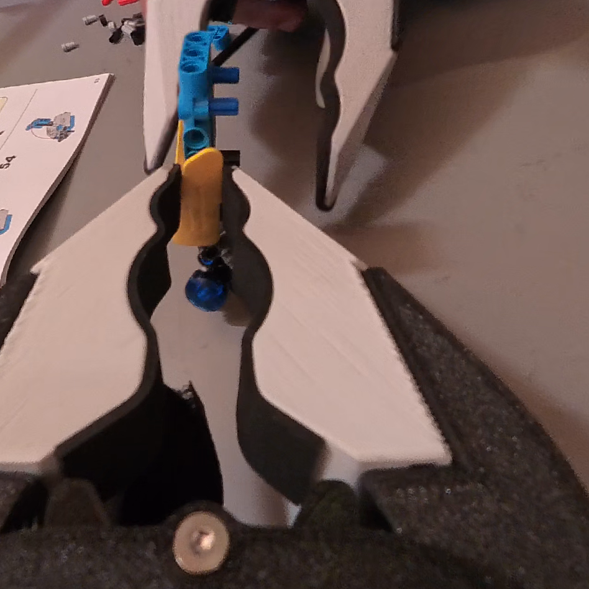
- far object the spot at pixel x=553, y=324 vs the spot at pixel x=261, y=418: The spot at pixel x=553, y=324
- far object the spot at pixel x=368, y=380 vs the spot at pixel x=568, y=17: The spot at pixel x=568, y=17
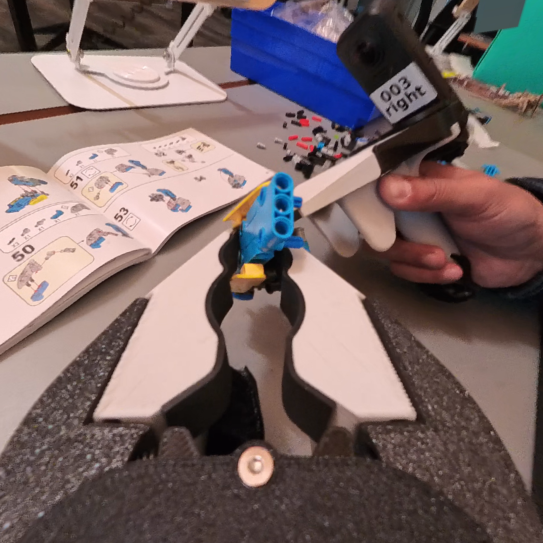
- far object the spot at pixel x=251, y=199 vs the spot at pixel x=44, y=215: The spot at pixel x=44, y=215
- far object the spot at pixel x=152, y=361 vs the spot at pixel x=82, y=83: The spot at pixel x=82, y=83
